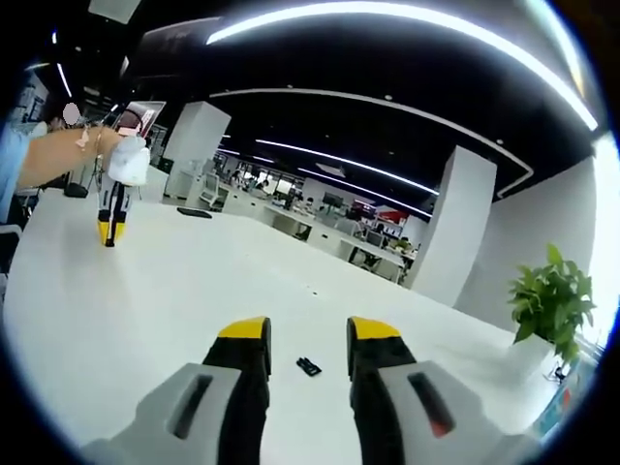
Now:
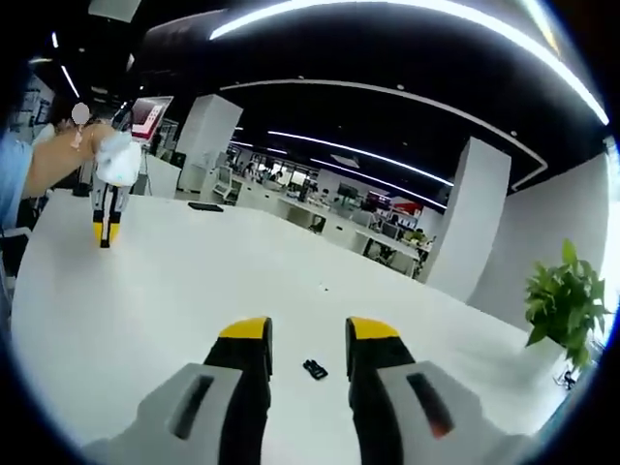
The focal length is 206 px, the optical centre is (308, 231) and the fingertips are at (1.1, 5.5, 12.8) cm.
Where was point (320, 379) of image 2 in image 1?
[314, 376]
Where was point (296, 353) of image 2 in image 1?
[290, 351]
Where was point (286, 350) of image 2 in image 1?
[281, 349]
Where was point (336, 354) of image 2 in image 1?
[332, 353]
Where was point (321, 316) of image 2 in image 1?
[312, 318]
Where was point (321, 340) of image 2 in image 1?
[315, 339]
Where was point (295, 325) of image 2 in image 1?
[288, 325]
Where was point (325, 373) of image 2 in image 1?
[319, 370]
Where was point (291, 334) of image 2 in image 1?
[286, 334]
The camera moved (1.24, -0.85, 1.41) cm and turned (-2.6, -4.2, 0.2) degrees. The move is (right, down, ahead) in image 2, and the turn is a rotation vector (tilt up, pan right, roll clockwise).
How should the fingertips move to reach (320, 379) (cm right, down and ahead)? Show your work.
Match in image 1: (314, 376)
Lens distortion: too large to triangulate
Estimated depth: about 20.9 cm
Right of the camera: about 1.5 cm
Down from the camera: about 18.5 cm
From the fingertips = (right, down, depth) - fingertips = (1.5, 18.5, 20.9) - (1.1, 5.5, 12.8) = (0.4, 13.0, 8.1) cm
If I closed now, would that point be between the fingertips? no
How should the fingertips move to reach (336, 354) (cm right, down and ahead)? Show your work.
Match in image 1: (332, 353)
Lens distortion: noticeable, but triangulation still works here
Without the rotation = (332, 353) rotated by (2.6, 4.2, -0.2) degrees = (347, 342)
Disparity in y = 342 - 354 = -12 px
Pixels from centre = 342 - 231 = 111 px
Depth = (focal length * move down - pixels from centre * move ahead) / disparity = (206 * (-0.85) - 111 * 1.41) / (-12) = (-175.1 - 156.51) / (-12) = -331.61 / (-12) = 27.6 cm
Right of the camera: about 4.4 cm
Down from the camera: about 18.9 cm
From the fingertips = (right, down, depth) - fingertips = (4.4, 18.9, 27.6) - (1.1, 5.5, 12.8) = (3.3, 13.4, 14.8) cm
If I closed now, would that point be between the fingertips? no
